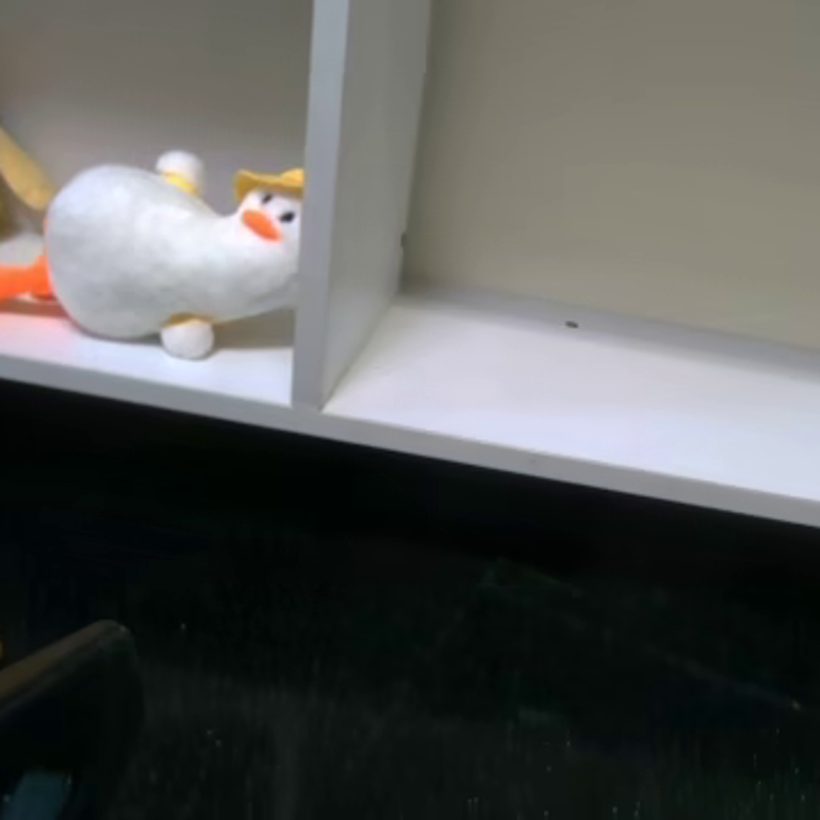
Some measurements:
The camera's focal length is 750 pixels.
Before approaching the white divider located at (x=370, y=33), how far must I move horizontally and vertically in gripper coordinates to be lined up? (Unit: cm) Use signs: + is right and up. (-5.2, 6.9)
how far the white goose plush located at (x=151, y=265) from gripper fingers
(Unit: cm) 27.5
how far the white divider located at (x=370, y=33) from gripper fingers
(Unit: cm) 25.8
